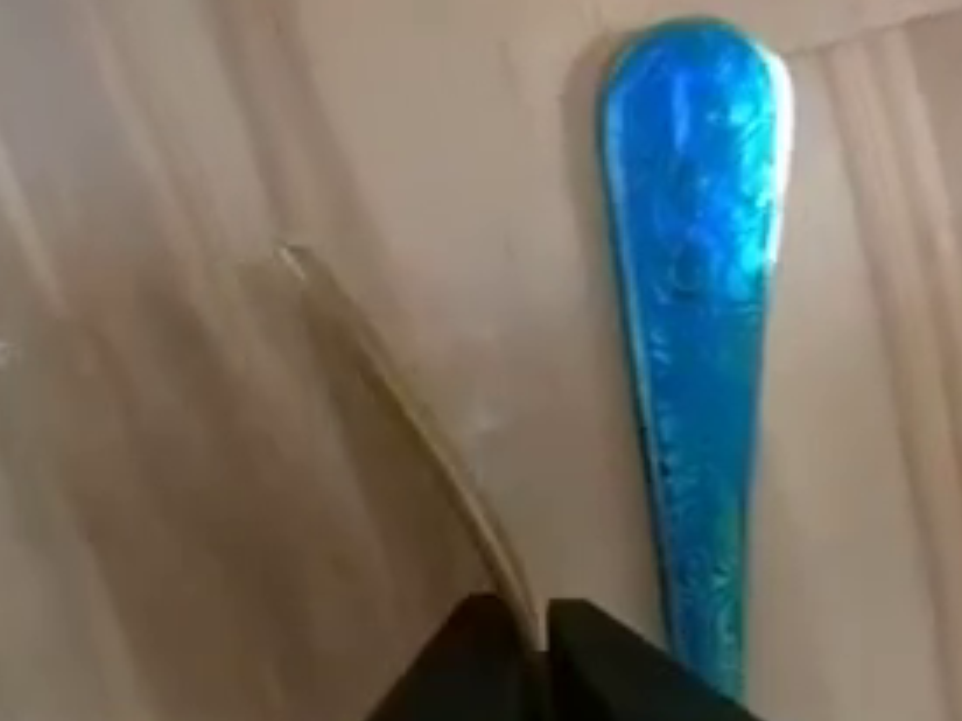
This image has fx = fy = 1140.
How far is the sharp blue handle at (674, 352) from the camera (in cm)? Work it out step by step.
Physical span ~ 5.5 cm
Endpoints: (657, 555), (704, 18)
Span in pixels = sqrt((704 - 657)**2 + (555 - 18)**2) = 539 px
Distance = focal length * physical span / span in pixels = 1140 * 5.5 / 539 = 11.6 cm
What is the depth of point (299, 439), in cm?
11.2
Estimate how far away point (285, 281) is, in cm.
11.1
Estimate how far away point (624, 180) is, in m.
0.11
